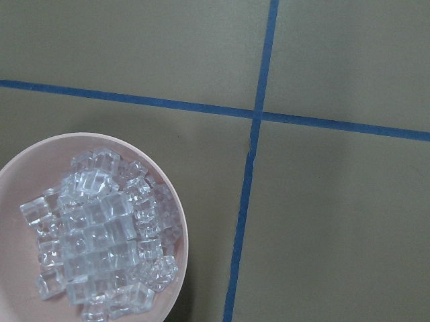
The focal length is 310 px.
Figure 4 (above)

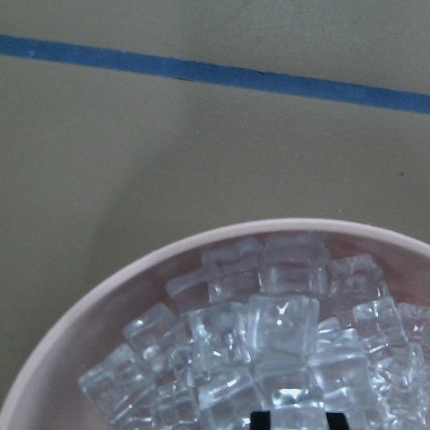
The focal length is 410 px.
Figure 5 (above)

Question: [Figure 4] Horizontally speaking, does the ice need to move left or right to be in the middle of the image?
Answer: right

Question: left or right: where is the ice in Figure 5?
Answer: right

